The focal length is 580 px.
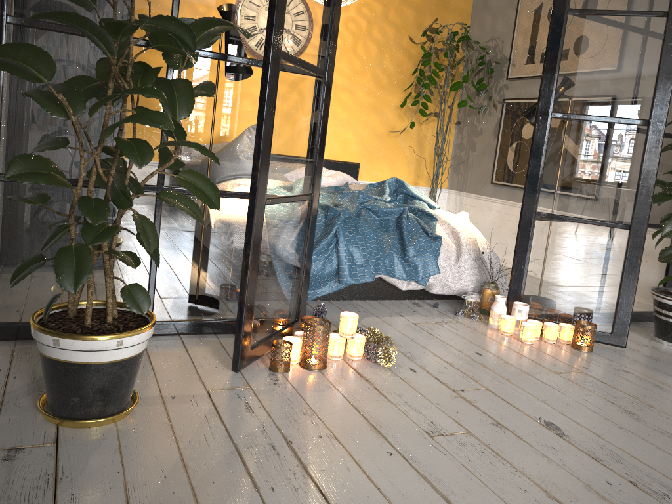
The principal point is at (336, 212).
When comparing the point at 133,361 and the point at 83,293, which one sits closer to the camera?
the point at 133,361

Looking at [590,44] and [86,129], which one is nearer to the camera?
[86,129]

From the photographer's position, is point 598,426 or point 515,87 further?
point 515,87

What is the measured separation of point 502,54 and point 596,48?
259 cm

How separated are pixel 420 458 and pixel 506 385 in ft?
2.65

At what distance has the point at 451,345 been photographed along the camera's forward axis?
9.39 ft

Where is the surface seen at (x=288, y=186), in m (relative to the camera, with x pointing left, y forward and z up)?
(0.20, 2.40, 0.11)

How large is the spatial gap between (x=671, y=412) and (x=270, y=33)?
2160 millimetres

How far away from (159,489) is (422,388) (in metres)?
1.15

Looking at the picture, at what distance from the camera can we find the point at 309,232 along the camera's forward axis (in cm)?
267

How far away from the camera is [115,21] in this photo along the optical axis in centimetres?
157

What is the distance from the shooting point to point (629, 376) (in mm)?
2719

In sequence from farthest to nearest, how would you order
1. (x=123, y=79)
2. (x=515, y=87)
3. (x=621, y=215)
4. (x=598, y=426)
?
(x=515, y=87) > (x=621, y=215) > (x=598, y=426) > (x=123, y=79)

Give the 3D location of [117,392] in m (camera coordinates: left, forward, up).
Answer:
(0.65, 1.74, -0.54)

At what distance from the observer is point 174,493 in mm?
1443

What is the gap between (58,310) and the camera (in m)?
1.86

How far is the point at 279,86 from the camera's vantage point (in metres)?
2.18

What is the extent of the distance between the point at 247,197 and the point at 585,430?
5.32 feet

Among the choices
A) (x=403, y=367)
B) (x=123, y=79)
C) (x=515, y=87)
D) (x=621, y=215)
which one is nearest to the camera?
(x=123, y=79)

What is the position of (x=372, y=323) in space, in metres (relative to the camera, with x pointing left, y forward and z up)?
(-0.19, 3.06, -0.59)

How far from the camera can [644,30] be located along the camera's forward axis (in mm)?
3008

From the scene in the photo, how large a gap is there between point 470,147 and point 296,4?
404 cm

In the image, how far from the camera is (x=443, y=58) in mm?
5985
